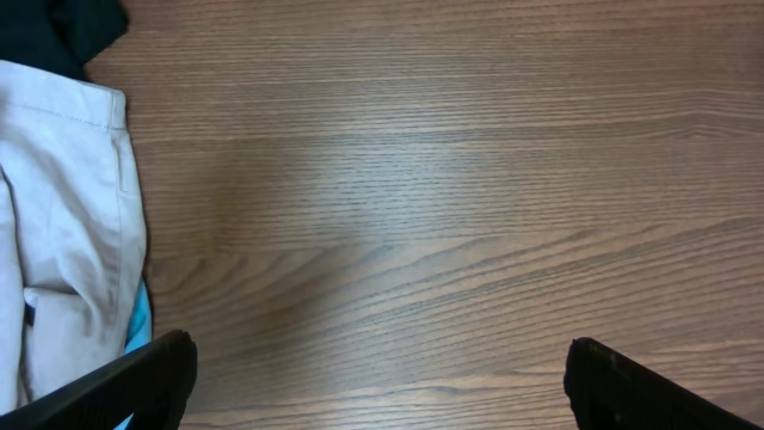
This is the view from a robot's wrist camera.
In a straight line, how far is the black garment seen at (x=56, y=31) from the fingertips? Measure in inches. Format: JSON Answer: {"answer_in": 12.3}
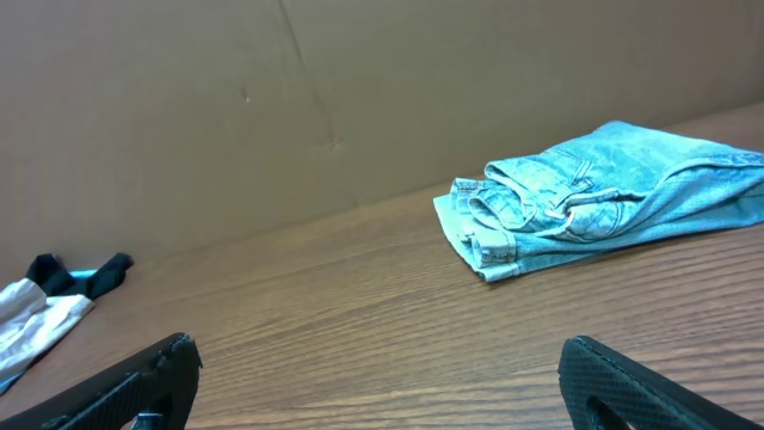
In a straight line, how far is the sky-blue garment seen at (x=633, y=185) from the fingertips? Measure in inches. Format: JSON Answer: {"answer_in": 15.8}
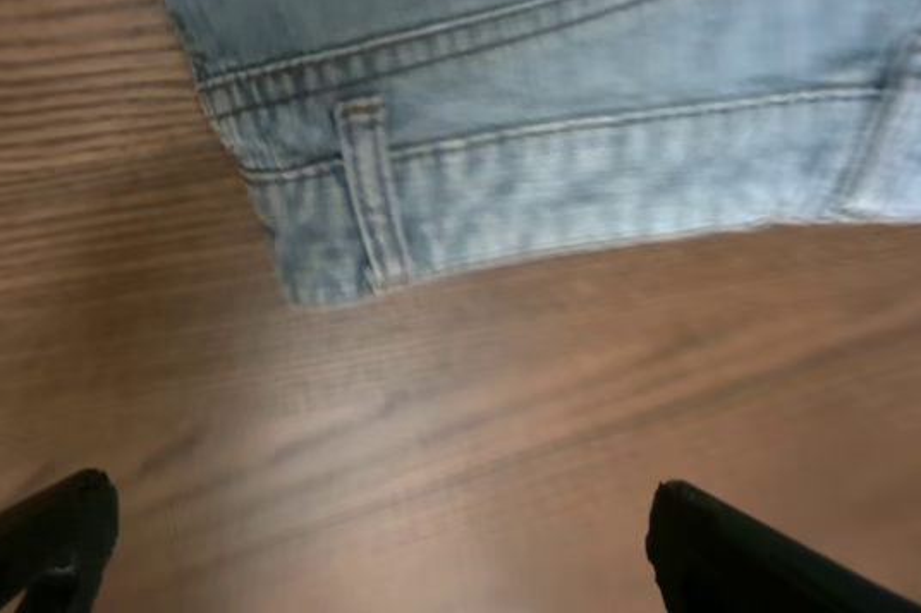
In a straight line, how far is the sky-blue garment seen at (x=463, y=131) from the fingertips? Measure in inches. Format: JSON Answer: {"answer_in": 3.9}
